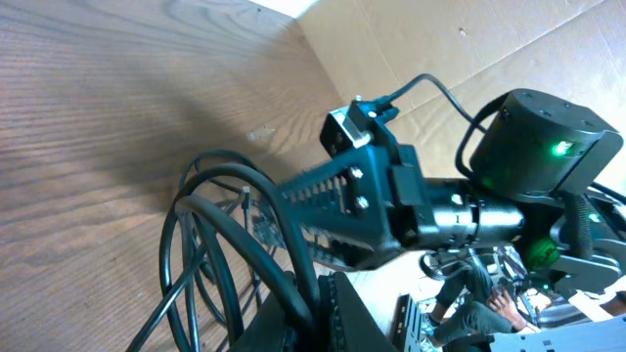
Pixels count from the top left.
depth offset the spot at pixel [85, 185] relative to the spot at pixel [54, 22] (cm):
-4.5
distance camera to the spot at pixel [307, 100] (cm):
75.6
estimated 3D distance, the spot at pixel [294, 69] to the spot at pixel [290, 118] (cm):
19.6
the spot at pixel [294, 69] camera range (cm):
77.2
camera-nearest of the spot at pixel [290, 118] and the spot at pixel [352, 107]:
spot at pixel [352, 107]
